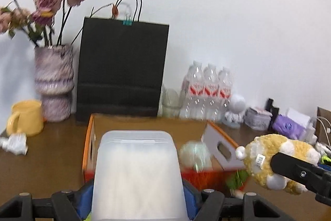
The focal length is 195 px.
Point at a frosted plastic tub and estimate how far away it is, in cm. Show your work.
Pixel: (137, 181)
Edge pixels: (94, 182), (183, 186)
Span in the image = √((183 - 94)² + (186 - 182)²) = 89 px
Actual span ≈ 5.6 cm
Distance = focal length · actual span / span in the image = 195 · 5.6 / 89 = 12.3 cm
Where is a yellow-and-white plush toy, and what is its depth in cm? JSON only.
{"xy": [262, 151], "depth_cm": 21.4}
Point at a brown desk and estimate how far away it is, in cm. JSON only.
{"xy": [17, 168], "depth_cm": 36.5}
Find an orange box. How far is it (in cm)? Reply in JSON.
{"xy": [87, 152], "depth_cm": 33.1}
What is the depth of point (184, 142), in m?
0.558
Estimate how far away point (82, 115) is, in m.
0.589
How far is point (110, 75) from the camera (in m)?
0.555
